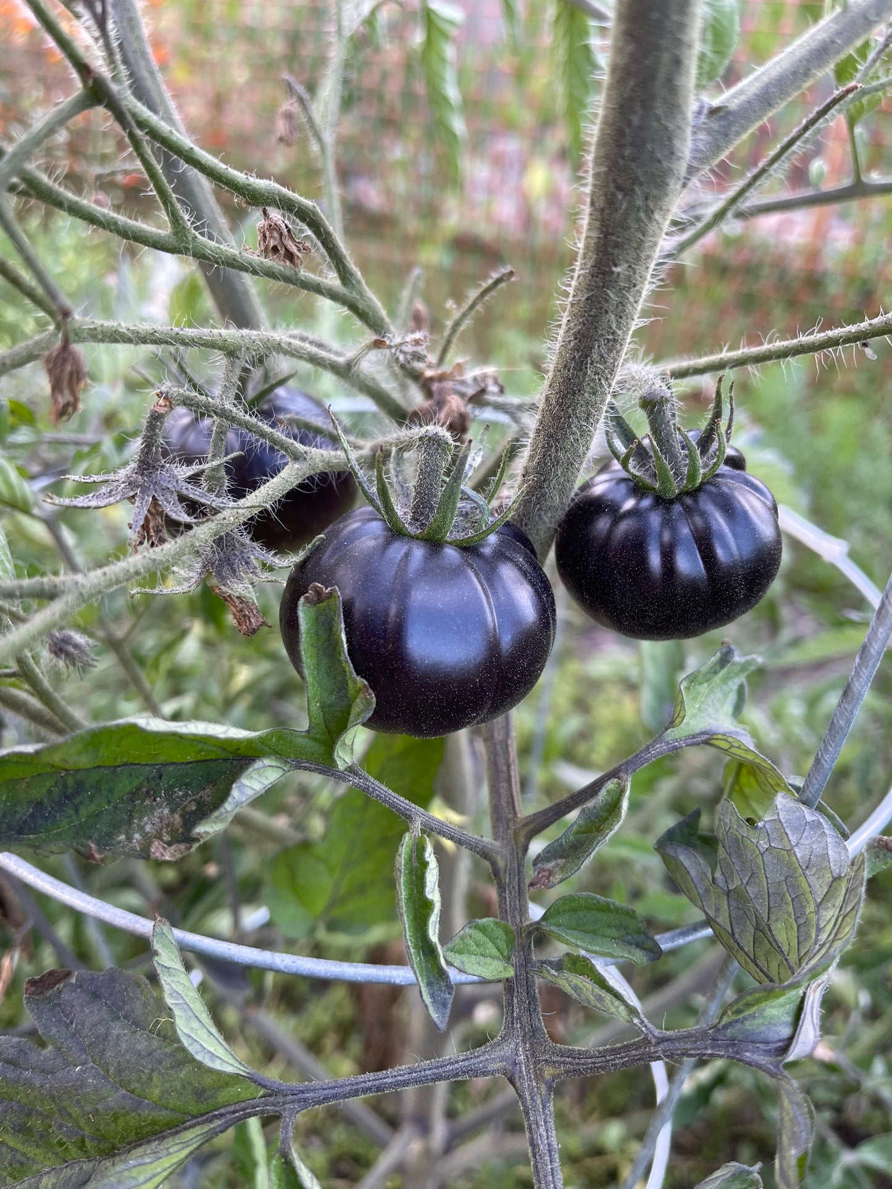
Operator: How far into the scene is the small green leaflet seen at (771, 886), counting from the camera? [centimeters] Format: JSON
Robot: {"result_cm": 26.0}
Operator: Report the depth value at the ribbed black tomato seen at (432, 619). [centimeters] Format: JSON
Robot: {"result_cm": 26.4}
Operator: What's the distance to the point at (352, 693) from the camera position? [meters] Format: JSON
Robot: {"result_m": 0.251}
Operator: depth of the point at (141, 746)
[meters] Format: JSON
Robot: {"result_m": 0.249}
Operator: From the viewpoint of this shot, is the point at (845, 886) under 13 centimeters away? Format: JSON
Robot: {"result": false}
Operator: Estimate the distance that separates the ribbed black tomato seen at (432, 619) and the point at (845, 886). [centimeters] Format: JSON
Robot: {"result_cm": 10.3}
